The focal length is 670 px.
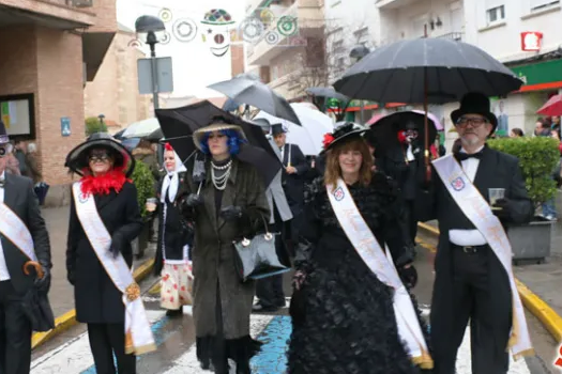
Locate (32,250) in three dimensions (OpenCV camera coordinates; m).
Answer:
(-1.71, 0.44, 4.54)

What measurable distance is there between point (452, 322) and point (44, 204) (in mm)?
14056

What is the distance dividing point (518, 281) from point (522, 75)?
1410 cm

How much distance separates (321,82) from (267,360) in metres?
26.5

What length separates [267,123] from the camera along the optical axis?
7.92 m

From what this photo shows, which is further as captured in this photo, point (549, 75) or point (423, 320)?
point (549, 75)

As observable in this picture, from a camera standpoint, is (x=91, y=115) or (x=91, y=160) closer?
(x=91, y=160)

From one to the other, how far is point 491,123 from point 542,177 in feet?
18.8

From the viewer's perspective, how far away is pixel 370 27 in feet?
98.2

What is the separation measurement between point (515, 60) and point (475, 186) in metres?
17.9

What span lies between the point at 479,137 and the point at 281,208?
197 cm

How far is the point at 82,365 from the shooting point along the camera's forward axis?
18.0 feet

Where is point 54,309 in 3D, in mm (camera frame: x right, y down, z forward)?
(-2359, 1273, 6886)

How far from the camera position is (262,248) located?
4.56 metres

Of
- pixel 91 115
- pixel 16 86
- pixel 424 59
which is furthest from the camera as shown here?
pixel 91 115

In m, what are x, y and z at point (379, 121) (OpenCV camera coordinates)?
(0.91, -0.61, 6.18)

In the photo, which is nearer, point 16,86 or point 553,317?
point 553,317

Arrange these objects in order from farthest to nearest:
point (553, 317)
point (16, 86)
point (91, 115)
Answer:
point (91, 115) → point (16, 86) → point (553, 317)

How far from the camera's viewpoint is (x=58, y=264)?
9.26 meters

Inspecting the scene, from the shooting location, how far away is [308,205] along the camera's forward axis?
4.45 metres

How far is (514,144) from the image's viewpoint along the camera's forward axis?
9548 mm

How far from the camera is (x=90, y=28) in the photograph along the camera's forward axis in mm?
18480

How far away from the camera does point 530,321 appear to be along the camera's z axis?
21.8ft
